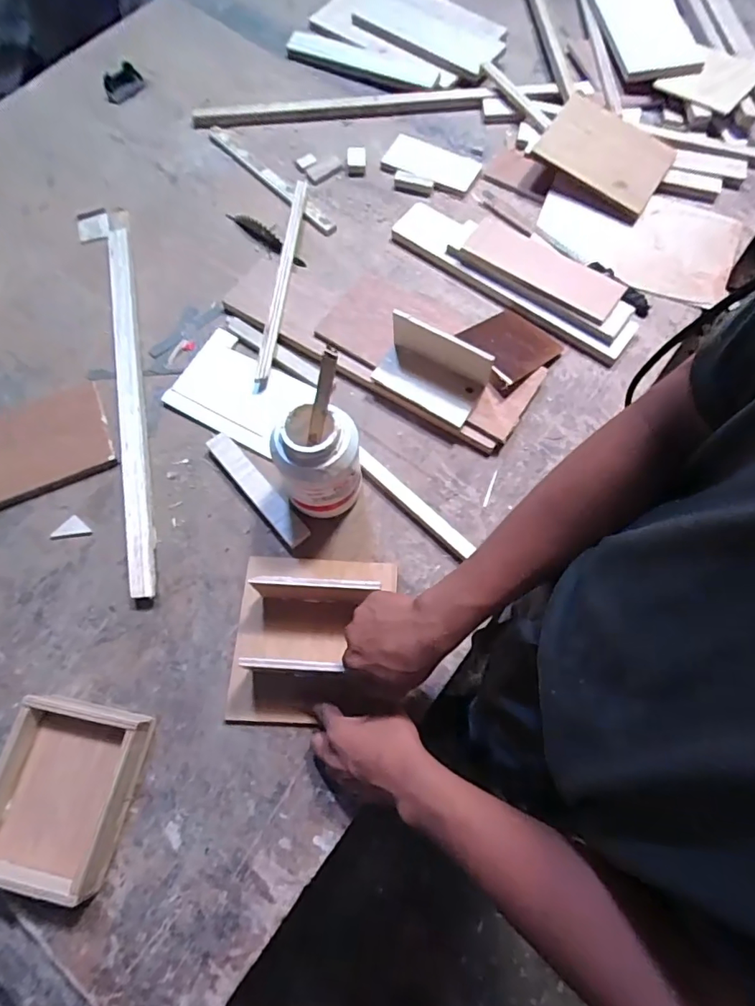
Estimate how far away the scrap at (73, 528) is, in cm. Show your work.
Edge pixels: (49, 536), (92, 531)
Real size ≈ 5.4 cm
Size in the image = √((92 − 49)² + (536 − 531)²) = 43 px
Focal length ≈ 510 px
Distance from the camera = focal length × real size / size in the image = 510 × 5.4 / 43 = 64.0 cm
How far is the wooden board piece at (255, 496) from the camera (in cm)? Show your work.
Edge pixels: (213, 436), (302, 543)
Real size ≈ 17.9 cm
Size in the image = √((302 − 213)² + (543 − 436)²) = 139 px
Distance from the camera = focal length × real size / size in the image = 510 × 17.9 / 139 = 65.7 cm
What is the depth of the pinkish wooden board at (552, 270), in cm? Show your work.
Edge pixels: (469, 237), (615, 307)
Real size ≈ 24.1 cm
Size in the image = √((615 − 469)² + (307 − 237)²) = 162 px
Distance from the camera = focal length × real size / size in the image = 510 × 24.1 / 162 = 75.9 cm
